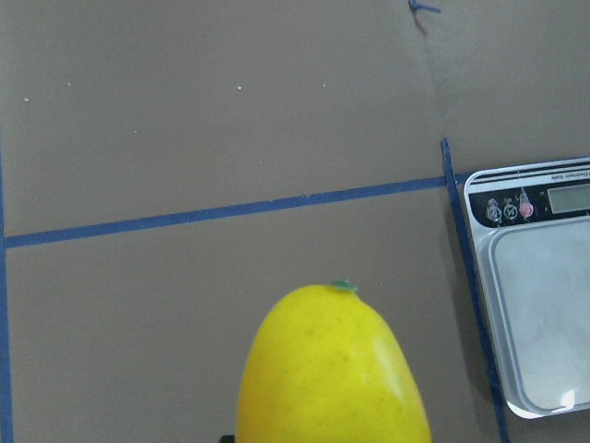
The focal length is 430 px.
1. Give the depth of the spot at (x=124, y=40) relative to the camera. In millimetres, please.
402
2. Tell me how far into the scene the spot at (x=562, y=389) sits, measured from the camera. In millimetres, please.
333
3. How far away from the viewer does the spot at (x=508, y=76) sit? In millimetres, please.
417
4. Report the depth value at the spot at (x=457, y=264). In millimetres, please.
381
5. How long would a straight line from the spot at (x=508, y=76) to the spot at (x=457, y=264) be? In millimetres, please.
194
